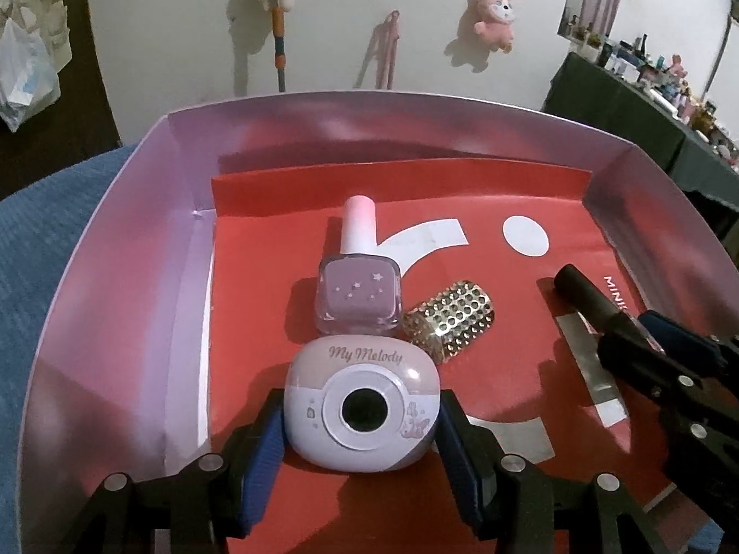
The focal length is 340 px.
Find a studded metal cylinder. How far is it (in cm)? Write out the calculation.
Pixel: (458, 314)
Opposite edges: (435, 296), (466, 346)
Apparent size = √((466 - 435)² + (346 - 296)²) = 59 px
Actual size ≈ 2.4 cm
Distance = focal length × actual size / apparent size = 340 × 2.4 / 59 = 13.8 cm
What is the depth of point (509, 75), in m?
1.030
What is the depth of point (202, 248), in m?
0.163
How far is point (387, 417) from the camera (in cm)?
9.7
